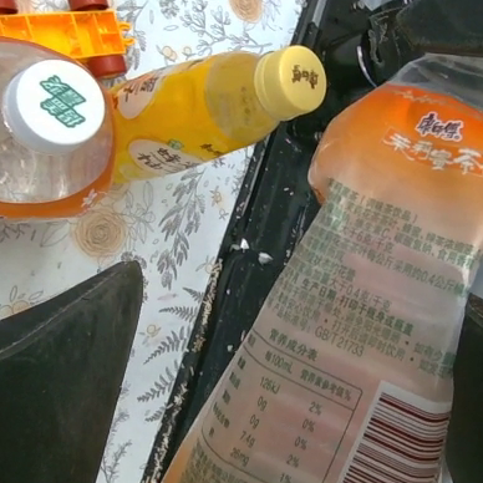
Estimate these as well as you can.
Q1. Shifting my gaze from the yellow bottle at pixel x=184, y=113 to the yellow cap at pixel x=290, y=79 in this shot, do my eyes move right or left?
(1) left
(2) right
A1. (2)

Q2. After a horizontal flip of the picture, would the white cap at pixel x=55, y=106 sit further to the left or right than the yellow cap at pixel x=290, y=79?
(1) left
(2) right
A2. (2)

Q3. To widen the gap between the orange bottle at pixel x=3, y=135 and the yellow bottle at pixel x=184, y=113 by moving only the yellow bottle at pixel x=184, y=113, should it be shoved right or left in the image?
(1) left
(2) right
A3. (2)

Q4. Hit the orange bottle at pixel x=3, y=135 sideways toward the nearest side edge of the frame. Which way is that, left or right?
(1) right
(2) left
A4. (2)

